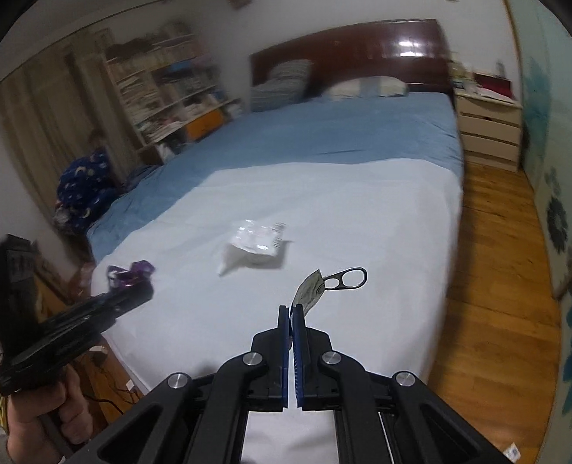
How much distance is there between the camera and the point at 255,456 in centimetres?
18.7

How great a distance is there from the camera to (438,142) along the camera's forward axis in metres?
0.714

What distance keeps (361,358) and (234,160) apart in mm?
1085

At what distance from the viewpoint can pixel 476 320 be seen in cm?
62.7

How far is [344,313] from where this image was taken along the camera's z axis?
0.316 meters

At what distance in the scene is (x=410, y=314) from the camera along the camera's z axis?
0.304 m

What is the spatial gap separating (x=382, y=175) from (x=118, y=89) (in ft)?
7.977

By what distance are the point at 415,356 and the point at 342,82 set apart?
200.9 cm

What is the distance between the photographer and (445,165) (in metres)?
0.614

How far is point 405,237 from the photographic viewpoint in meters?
0.398

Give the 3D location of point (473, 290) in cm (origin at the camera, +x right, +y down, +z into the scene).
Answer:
(75.2, 21.2, 71.8)

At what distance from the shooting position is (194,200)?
892mm

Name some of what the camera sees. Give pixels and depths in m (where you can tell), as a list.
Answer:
- bookshelf [171,96]: 2.037 m
- nightstand [489,130]
- purple wrapper [131,272]
- blue bedcover [326,130]: 1.078 m
- round metal can lid [311,292]

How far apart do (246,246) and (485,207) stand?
51.78 inches

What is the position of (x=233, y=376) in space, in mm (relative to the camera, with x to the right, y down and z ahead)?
(-18, 48, 68)

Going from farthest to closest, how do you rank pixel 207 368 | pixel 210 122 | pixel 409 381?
pixel 210 122
pixel 207 368
pixel 409 381

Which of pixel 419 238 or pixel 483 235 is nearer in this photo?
pixel 419 238

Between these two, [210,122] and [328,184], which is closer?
[328,184]
